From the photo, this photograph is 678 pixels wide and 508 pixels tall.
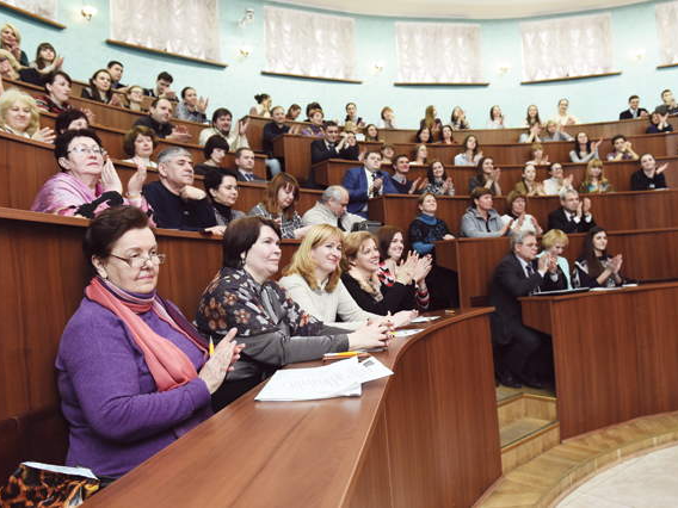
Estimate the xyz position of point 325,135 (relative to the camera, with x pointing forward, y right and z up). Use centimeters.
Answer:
(467, -13, 109)

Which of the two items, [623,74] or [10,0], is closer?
[10,0]

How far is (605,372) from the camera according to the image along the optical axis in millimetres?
2720

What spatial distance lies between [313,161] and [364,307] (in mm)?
2614

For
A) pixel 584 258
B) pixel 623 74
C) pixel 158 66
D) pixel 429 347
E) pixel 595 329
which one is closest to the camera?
pixel 429 347

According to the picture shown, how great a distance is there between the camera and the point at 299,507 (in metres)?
0.51

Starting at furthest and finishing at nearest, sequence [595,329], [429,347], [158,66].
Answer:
[158,66]
[595,329]
[429,347]

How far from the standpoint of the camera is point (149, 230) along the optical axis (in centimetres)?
115

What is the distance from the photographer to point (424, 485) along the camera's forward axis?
4.60ft

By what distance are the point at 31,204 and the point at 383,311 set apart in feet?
4.64

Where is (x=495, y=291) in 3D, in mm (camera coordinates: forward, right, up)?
(3055, 952, -228)

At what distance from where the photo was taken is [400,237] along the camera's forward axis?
111 inches

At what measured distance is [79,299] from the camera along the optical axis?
3.95 ft

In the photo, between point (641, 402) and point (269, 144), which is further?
point (269, 144)

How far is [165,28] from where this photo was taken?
6726 millimetres

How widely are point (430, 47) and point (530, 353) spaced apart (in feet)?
22.3

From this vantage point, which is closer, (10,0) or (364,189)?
(364,189)

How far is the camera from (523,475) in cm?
229

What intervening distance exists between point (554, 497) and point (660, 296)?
1.43 m

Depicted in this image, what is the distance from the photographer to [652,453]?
2.53 metres

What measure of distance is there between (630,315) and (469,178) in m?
2.37

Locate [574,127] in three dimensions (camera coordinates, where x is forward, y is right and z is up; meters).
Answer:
(6.62, 3.11, 1.68)

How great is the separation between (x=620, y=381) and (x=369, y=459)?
2546mm
